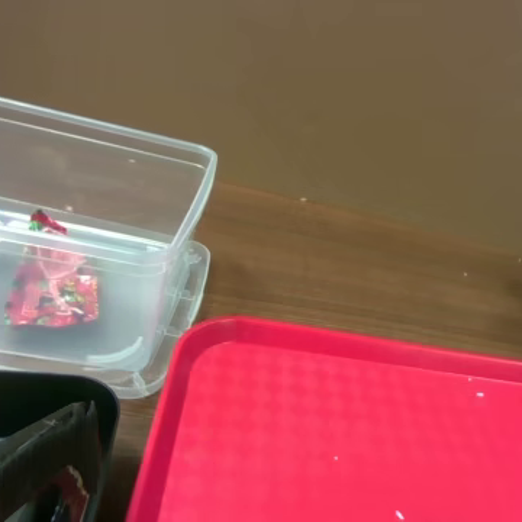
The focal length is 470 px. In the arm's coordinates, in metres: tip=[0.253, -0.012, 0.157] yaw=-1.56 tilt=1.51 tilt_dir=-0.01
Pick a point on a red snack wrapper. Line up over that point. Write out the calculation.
Red snack wrapper: at (54, 302)
Where the gripper would land: below the picture
Gap right in the picture ≈ -0.131 m
Gap up in the picture ≈ 0.156 m
Picture right, in the arm's axes = (cos(yaw), sin(yaw)) = (cos(-1.56), sin(-1.56)) = (0.011, -1.000)
Picture up, in the arm's axes = (-sin(yaw), cos(yaw)) = (1.000, 0.011)
Move = gap right × picture right + gap up × picture up = -0.131 × (0.011, -1.000) + 0.156 × (1.000, 0.011) = (0.155, 0.133) m
Target = tip + move = (0.253, -0.012) + (0.155, 0.133) = (0.408, 0.121) m
Length of the move = √(0.155² + 0.133²) = 0.204 m
Lined up to begin with (within 0.02 m)? 0.204 ≥ 0.02, so no
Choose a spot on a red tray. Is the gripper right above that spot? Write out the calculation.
Red tray: at (324, 425)
Where the gripper would land: below the picture
Gap right in the picture ≈ 0.043 m
Gap up in the picture ≈ 0.148 m
Picture right, in the arm's axes = (cos(yaw), sin(yaw)) = (cos(-1.56), sin(-1.56)) = (0.011, -1.000)
Picture up, in the arm's axes = (-sin(yaw), cos(yaw)) = (1.000, 0.011)
Move = gap right × picture right + gap up × picture up = 0.043 × (0.011, -1.000) + 0.148 × (1.000, 0.011) = (0.148, -0.041) m
Target = tip + move = (0.253, -0.012) + (0.148, -0.041) = (0.401, -0.053) m
Length of the move = √(0.148² + (-0.041)²) = 0.154 m
Lined up (within 0.02 m)? 0.154 ≥ 0.02, so no
